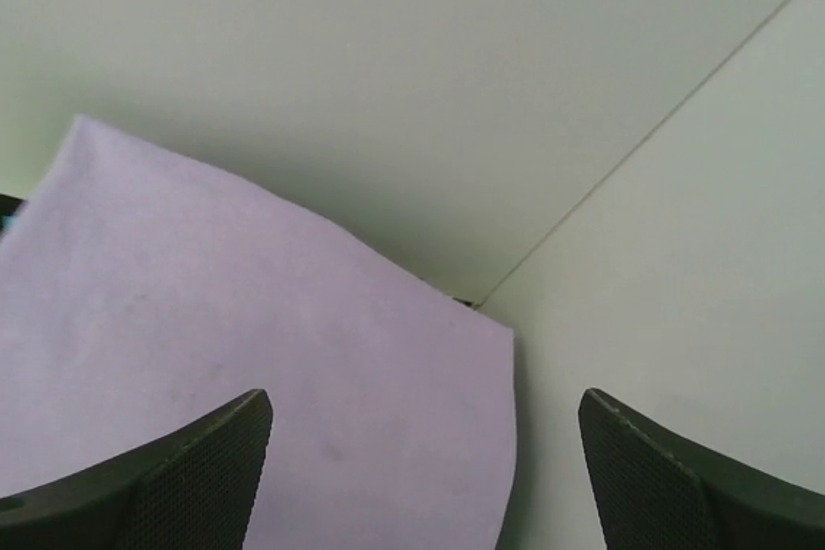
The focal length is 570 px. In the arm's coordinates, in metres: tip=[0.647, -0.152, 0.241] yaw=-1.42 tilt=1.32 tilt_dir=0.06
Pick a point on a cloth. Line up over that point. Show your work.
Cloth: at (153, 289)
Going straight down, the gripper lands at: (341, 476)
Offset right in the image ≈ -0.088 m
Offset up in the image ≈ 0.071 m
Image right, in the arm's axes = (cos(yaw), sin(yaw)) = (cos(-1.42), sin(-1.42)) = (0.150, -0.989)
Image up, in the arm's axes = (-sin(yaw), cos(yaw)) = (0.989, 0.150)
Move = offset right × image right + offset up × image up = -0.088 × (0.150, -0.989) + 0.071 × (0.989, 0.150) = (0.057, 0.098) m
New position = tip + move = (0.647, -0.152) + (0.057, 0.098) = (0.704, -0.054) m
Distance to move = √(0.057² + 0.098²) = 0.113 m
Lined up before moving (within 0.02 m)? 0.113 ≥ 0.02, so no
